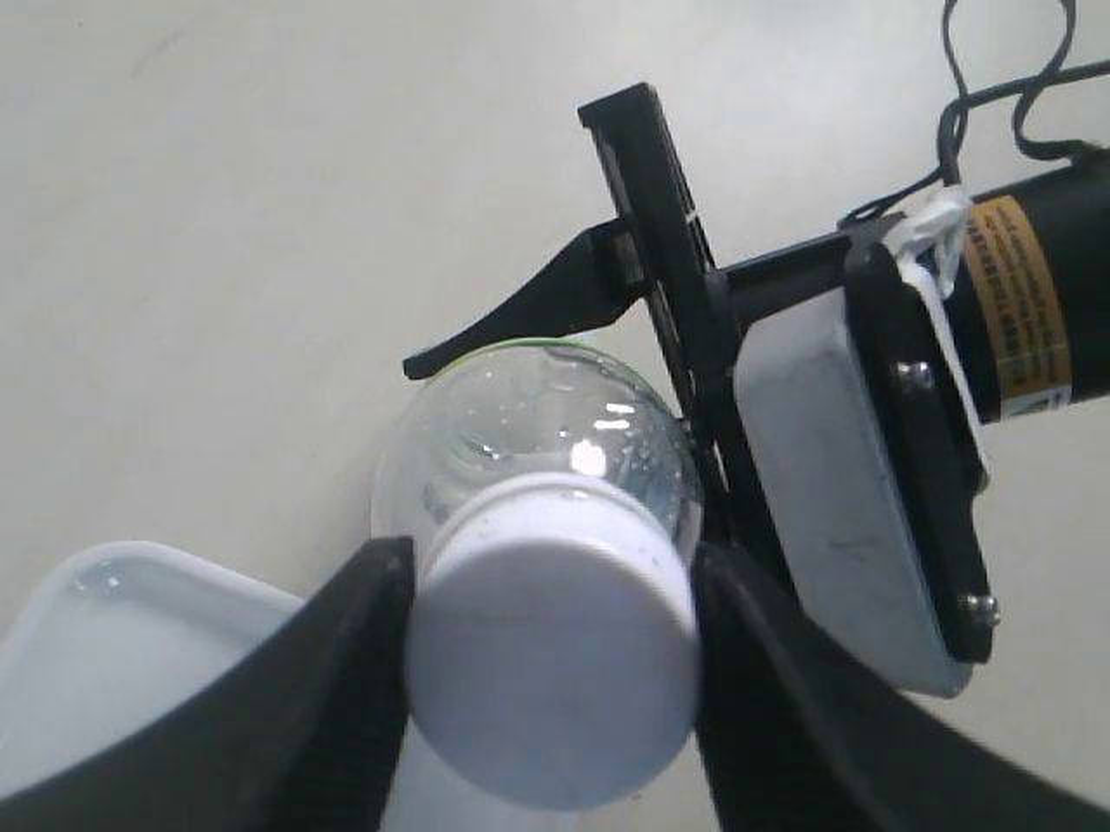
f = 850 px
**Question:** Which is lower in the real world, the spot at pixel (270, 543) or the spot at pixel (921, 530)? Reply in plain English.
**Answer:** It's the spot at pixel (270, 543).

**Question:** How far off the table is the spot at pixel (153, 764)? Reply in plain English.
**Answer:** It's 241 mm up.

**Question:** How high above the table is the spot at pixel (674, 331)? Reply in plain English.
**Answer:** It's 136 mm up.

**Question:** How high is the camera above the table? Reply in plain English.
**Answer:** It's 321 mm up.

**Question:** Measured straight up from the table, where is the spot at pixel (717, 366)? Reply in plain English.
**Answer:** Its height is 144 mm.

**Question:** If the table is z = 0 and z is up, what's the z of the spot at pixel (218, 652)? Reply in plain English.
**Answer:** Its height is 0 mm.

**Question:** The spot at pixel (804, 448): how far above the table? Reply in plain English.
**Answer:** Its height is 189 mm.

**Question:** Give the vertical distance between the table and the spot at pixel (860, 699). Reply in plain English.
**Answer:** Its height is 245 mm.

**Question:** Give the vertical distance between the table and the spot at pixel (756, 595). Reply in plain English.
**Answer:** It's 227 mm up.

